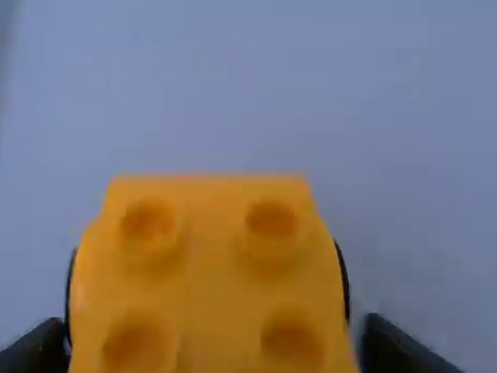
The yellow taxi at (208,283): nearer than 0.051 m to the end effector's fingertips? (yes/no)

yes

